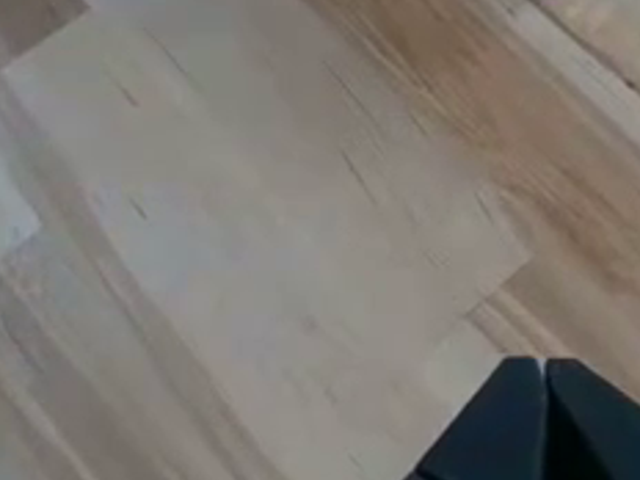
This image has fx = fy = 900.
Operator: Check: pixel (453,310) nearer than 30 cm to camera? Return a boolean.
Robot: True
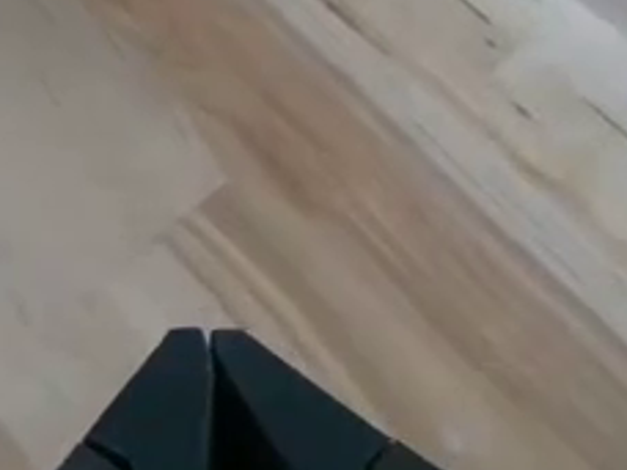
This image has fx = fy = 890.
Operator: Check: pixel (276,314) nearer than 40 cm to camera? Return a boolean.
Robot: True
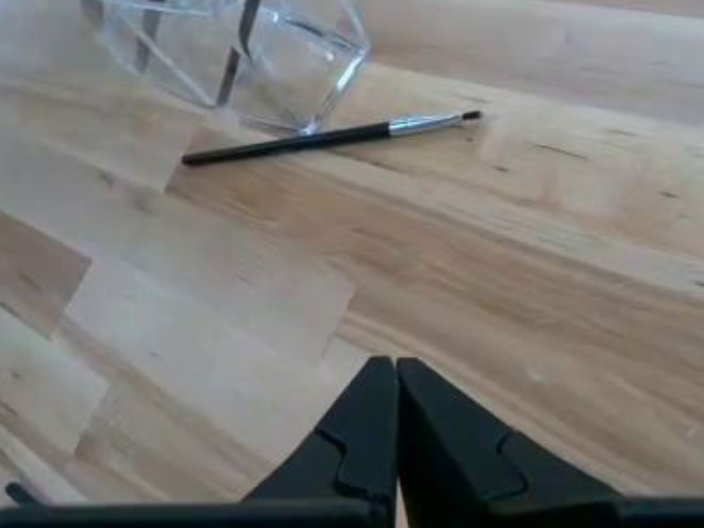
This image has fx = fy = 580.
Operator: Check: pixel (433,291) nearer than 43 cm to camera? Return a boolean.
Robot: True
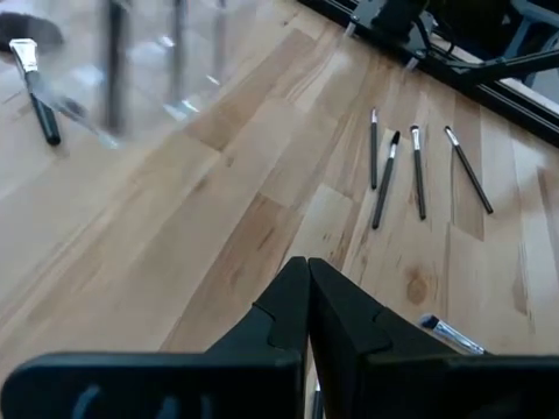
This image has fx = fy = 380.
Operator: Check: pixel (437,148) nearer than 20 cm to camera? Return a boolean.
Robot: False
